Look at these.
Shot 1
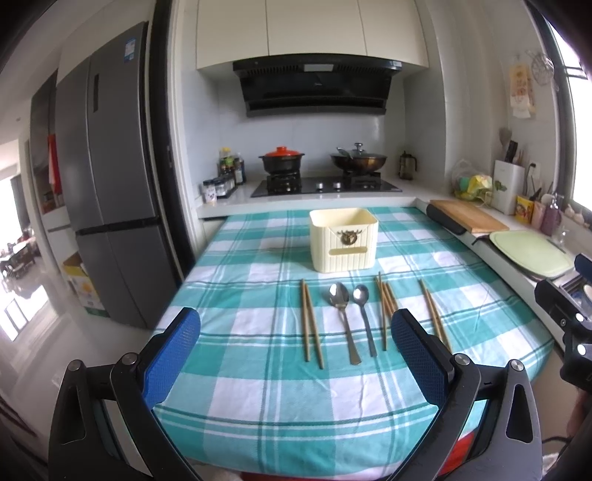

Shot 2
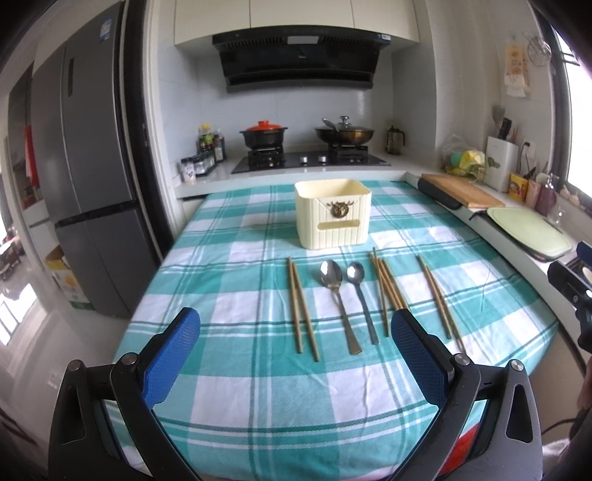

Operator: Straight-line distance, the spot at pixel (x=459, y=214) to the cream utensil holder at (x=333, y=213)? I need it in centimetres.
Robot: 46.5
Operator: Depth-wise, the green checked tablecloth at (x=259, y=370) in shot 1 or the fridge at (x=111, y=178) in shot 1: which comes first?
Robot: green checked tablecloth
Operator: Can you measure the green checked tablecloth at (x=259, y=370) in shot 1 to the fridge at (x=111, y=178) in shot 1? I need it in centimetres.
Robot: 115.3
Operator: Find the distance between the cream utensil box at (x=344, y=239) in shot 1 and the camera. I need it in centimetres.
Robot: 52.9
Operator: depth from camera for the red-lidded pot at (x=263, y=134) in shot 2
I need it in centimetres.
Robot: 101.7
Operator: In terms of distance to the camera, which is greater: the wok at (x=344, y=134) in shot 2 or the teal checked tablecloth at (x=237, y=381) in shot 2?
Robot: wok
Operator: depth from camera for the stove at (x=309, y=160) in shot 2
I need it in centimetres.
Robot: 109.1
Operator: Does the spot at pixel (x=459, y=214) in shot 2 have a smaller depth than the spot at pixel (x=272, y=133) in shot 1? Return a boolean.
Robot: True
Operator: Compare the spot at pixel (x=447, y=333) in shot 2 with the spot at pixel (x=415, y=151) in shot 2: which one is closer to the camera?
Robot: spot at pixel (x=447, y=333) in shot 2
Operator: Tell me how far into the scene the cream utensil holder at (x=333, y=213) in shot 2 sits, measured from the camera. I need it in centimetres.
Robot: 47.6
